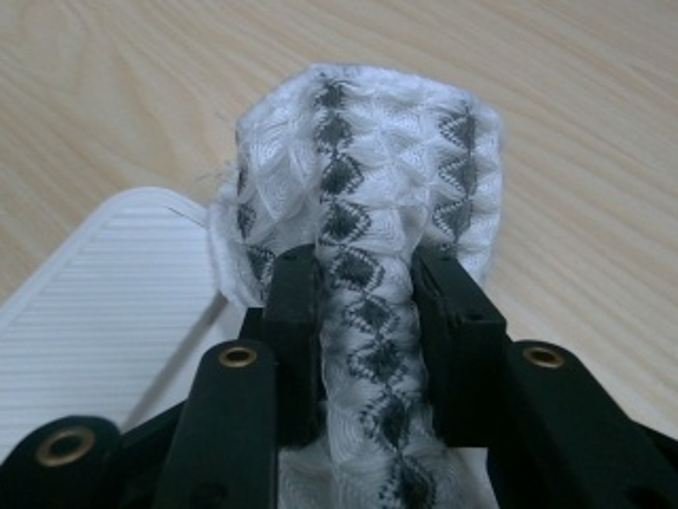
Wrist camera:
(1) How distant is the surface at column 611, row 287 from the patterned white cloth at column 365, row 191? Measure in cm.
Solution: Just about 11.2 cm.
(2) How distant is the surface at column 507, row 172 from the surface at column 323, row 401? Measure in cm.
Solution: Just about 12.6 cm.
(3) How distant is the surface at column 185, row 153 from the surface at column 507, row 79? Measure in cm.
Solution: Just about 13.7 cm.
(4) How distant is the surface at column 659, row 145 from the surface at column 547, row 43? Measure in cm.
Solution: Just about 6.8 cm.
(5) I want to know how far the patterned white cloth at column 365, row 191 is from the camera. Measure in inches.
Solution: Looks like 3.1 in.
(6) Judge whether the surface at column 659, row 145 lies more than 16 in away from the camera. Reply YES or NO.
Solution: NO
